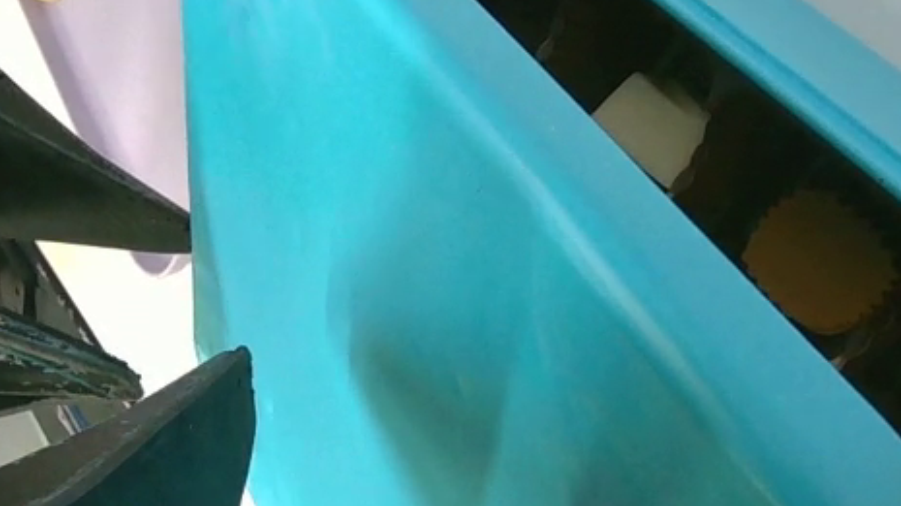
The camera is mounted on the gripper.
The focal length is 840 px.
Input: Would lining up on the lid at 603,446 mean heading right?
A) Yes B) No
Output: A
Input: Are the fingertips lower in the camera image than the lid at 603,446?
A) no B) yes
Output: A
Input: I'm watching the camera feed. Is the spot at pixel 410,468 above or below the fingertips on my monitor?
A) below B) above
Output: A
